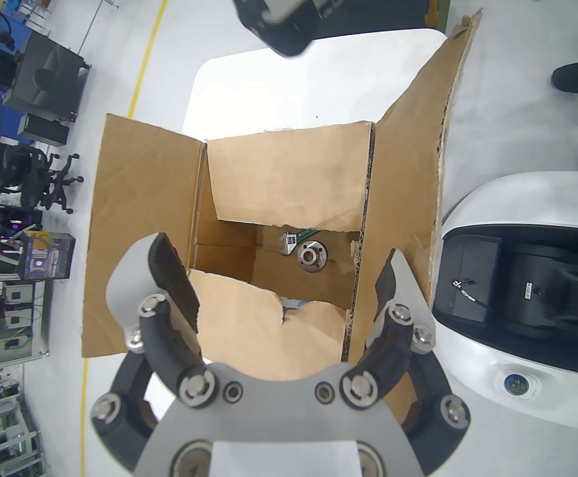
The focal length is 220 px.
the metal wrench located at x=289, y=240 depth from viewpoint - 0.415 m
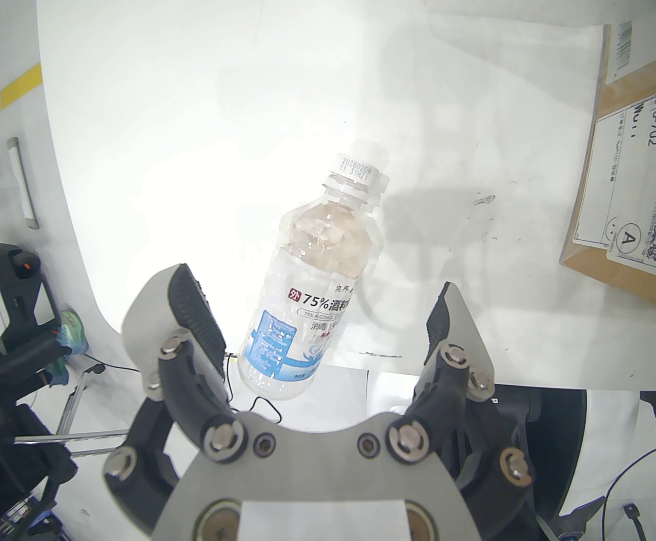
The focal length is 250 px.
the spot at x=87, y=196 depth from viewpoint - 0.259 m
